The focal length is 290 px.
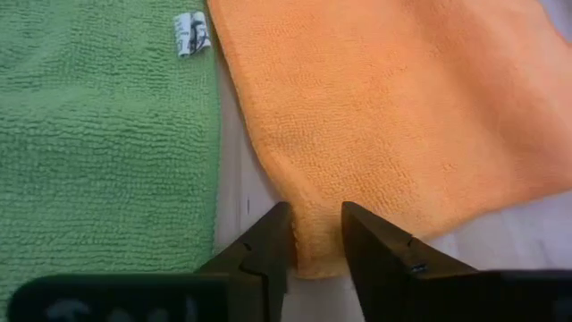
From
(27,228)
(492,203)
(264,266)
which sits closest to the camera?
(264,266)

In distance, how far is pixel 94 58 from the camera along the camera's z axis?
11.2 centimetres

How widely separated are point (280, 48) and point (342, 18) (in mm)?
42

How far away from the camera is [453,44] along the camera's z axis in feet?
0.512

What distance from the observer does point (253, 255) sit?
65mm

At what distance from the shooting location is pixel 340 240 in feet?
0.352

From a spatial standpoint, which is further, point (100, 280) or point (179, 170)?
point (179, 170)

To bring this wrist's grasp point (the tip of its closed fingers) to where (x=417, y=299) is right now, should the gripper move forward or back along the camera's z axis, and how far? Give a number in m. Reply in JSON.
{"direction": "back", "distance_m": 0.054}

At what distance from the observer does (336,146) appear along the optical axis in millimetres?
123

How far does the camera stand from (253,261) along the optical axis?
62 mm

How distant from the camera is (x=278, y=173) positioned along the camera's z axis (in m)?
0.111

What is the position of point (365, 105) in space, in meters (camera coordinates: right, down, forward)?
(0.037, -0.027, 0.135)

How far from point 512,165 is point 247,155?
13.1cm

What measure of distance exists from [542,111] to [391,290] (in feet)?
0.462

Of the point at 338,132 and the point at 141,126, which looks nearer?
the point at 141,126

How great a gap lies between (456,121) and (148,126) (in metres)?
0.142

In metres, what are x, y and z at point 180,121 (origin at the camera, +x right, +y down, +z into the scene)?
(-0.040, -0.016, 0.110)

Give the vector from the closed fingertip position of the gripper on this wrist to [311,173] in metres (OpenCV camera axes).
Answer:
(-0.001, -0.014, 0.007)

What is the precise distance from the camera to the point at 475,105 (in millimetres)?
149

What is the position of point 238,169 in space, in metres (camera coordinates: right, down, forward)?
(-0.019, 0.003, 0.112)

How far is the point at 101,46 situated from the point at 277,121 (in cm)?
7.6

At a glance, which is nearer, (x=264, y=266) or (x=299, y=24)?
(x=264, y=266)

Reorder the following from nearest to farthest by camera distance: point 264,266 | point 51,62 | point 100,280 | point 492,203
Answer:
point 100,280, point 264,266, point 51,62, point 492,203

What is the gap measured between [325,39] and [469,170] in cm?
9.4

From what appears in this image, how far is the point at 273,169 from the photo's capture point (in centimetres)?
11.2

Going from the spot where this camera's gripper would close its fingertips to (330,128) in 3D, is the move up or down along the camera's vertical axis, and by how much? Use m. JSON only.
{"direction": "up", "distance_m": 0.033}

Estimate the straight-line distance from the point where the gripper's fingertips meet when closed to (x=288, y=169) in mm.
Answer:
19
